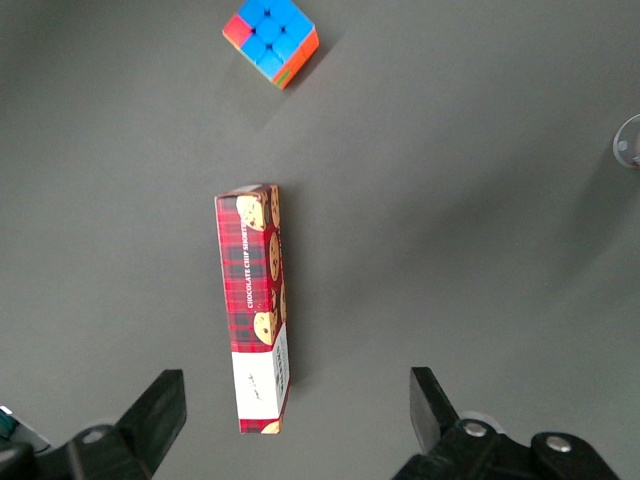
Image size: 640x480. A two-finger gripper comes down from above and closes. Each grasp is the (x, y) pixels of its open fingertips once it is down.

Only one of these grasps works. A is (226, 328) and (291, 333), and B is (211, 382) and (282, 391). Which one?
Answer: A

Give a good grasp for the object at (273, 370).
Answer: [[217, 312], [297, 309]]

